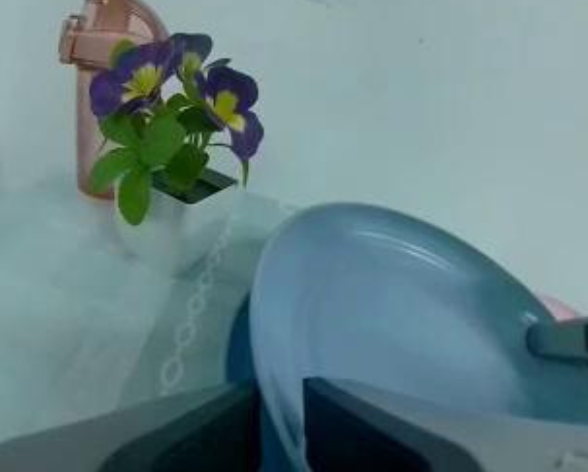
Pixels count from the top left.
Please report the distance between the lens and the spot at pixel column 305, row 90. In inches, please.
About 16.7 inches

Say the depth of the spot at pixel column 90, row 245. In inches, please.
About 7.5 inches

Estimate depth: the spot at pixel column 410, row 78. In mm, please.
About 414 millimetres

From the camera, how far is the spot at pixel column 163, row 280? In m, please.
About 0.190 metres

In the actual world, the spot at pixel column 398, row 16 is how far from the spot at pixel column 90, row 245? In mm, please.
About 497 millimetres

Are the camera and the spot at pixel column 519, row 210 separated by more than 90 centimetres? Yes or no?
No

